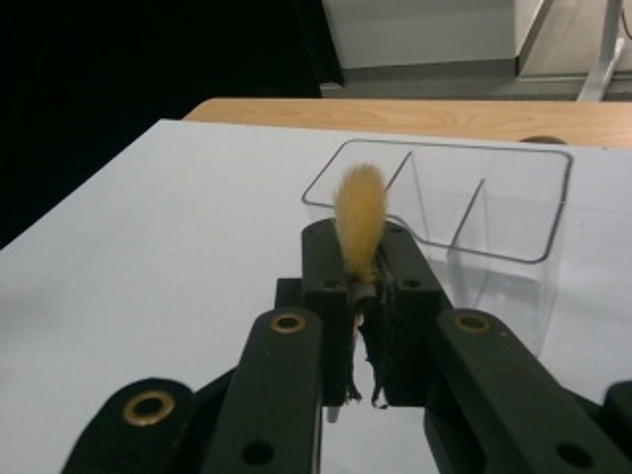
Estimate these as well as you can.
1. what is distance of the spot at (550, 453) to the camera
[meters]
Around 0.048 meters
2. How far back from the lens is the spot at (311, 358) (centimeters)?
Around 6.5 centimeters
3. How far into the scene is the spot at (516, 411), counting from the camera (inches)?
Around 2.1 inches
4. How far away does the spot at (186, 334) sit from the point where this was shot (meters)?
Around 0.341 meters
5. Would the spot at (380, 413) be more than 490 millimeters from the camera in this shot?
No
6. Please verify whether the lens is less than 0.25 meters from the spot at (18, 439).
No
